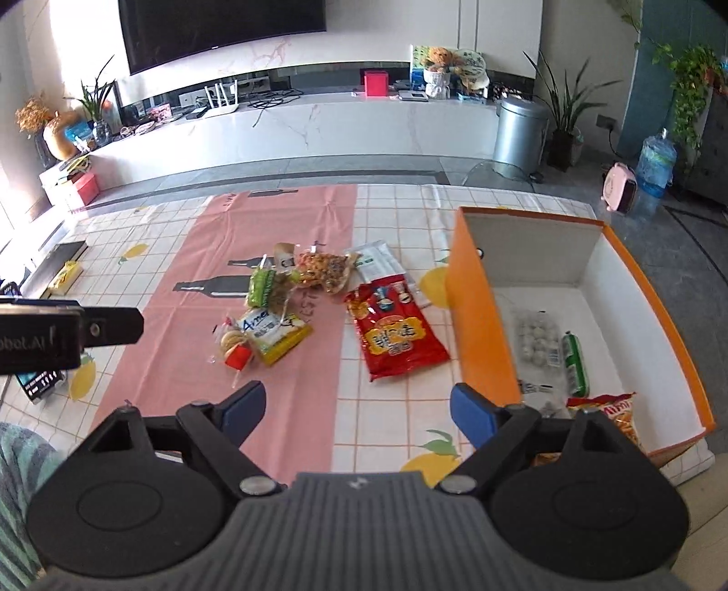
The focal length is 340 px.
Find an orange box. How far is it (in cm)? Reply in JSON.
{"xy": [482, 318], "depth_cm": 28.5}
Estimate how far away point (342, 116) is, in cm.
154.8
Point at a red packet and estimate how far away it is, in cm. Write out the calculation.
Pixel: (398, 334)
Edges: (358, 336), (423, 315)
Size in the image = √((423 − 358)² + (336 − 315)²) = 68 px
Actual size ≈ 7.8 cm
Distance = focal length × actual size ÷ size in the image = 340 × 7.8 ÷ 68 = 39.0 cm
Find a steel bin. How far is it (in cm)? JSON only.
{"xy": [519, 132], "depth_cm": 135.3}
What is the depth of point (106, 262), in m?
0.516
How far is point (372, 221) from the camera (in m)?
0.543
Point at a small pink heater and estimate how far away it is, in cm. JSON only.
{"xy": [620, 187], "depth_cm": 125.2}
